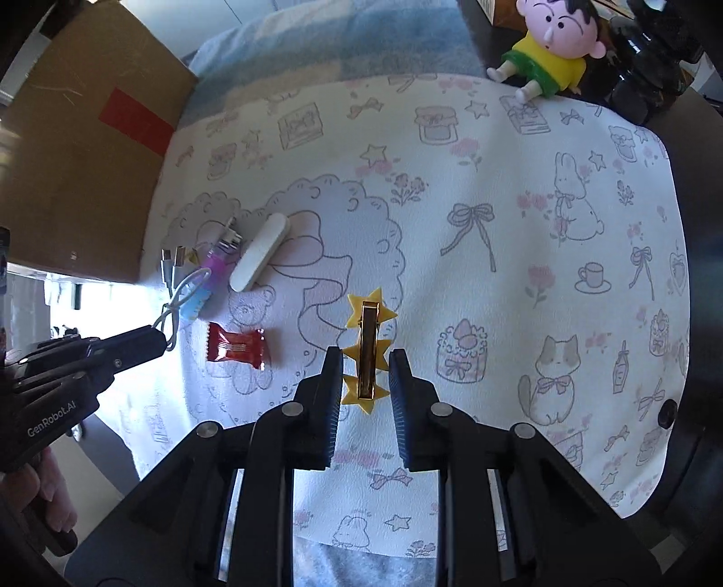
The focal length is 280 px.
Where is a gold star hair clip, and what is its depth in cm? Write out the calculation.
Position in the image: (370, 312)
Endpoints: (345, 348), (385, 352)
Span in the image = sqrt((385 - 345)**2 + (352 - 348)**2) = 40 px
True span ~ 1.8 cm
Distance = focal length * true span / span in the image = 280 * 1.8 / 40 = 12.6 cm
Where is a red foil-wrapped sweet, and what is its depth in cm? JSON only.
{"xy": [244, 347], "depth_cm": 17.4}
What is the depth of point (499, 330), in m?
0.154
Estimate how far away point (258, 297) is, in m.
0.189
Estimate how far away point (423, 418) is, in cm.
7.7
